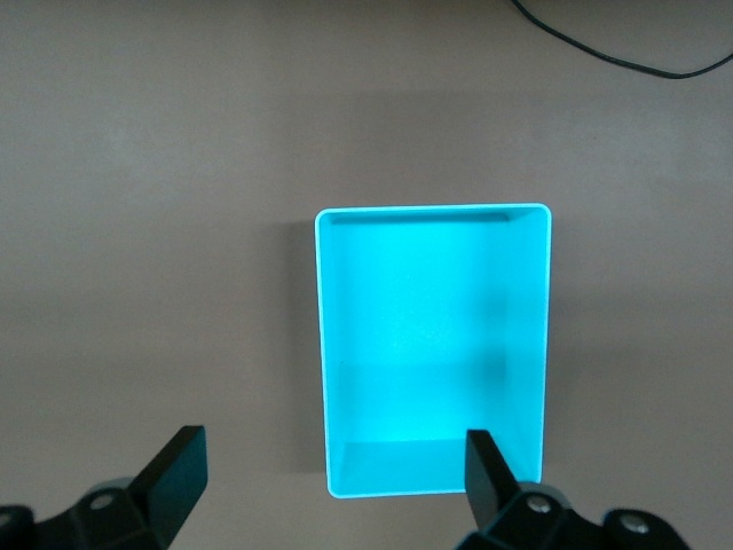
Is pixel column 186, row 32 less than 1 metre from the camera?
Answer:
yes
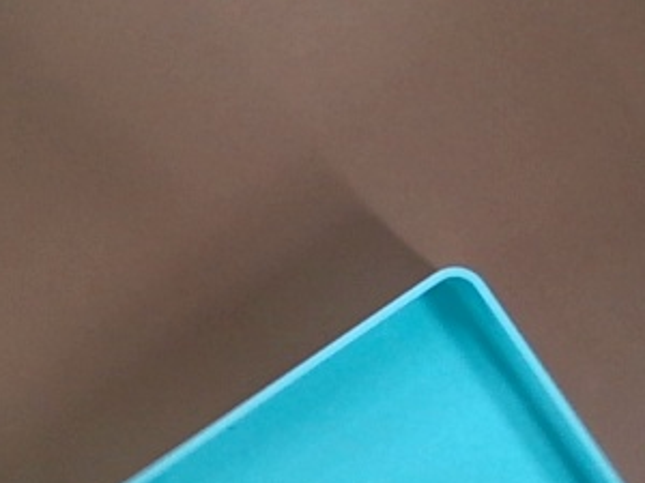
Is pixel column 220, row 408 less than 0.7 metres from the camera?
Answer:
yes
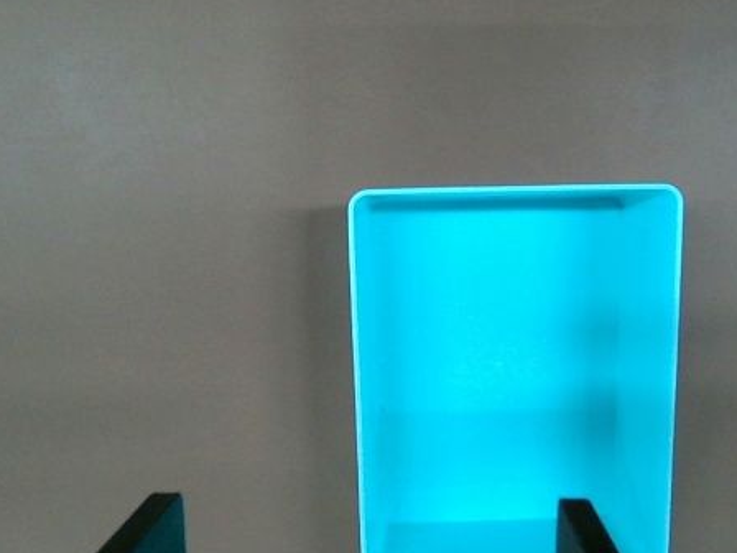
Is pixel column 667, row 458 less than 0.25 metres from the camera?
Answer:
no
